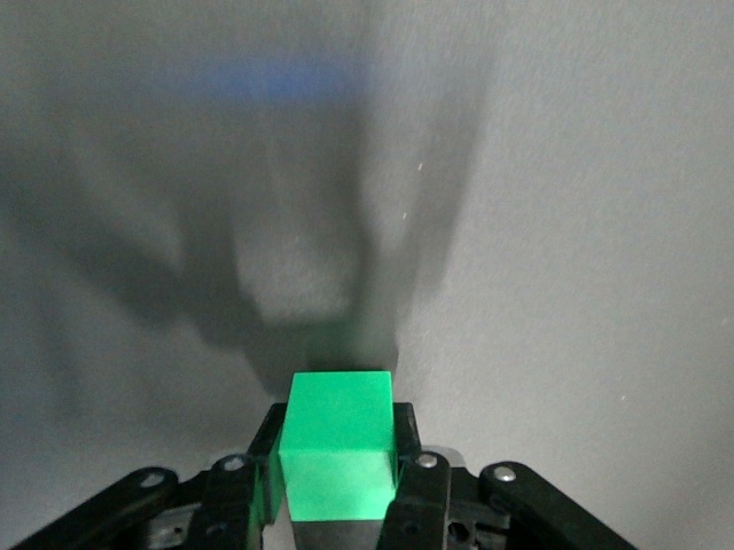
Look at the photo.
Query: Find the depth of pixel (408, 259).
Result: 5.7 inches from the camera.
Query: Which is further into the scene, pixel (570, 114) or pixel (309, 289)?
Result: I'd go with pixel (309, 289).
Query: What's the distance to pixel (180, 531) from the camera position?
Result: I'd say 4.2 inches.
